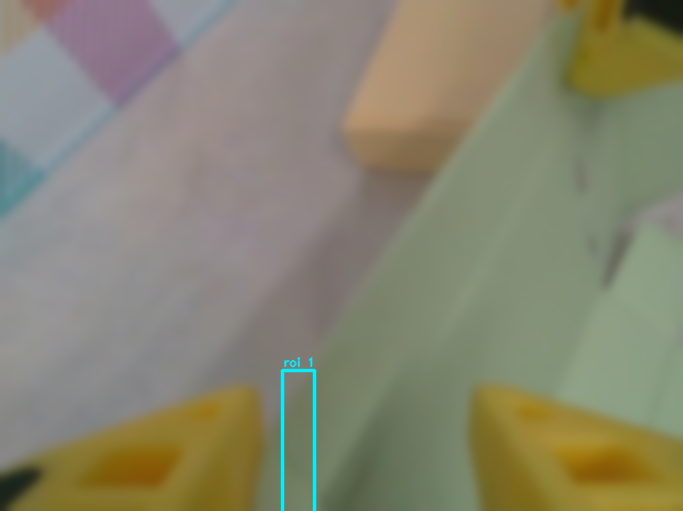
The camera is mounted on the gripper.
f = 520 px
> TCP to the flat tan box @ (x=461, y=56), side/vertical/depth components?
6.1 cm to the right, 2.2 cm up, 25.6 cm forward
